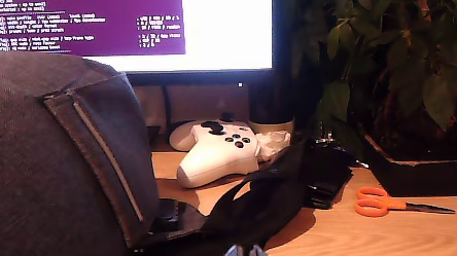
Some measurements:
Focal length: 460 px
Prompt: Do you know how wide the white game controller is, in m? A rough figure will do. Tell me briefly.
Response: The white game controller is roughly 0.09 m across.

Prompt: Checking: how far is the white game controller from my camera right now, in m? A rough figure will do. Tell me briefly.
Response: Seen from the camera, the white game controller lies at a depth of 0.55 m.

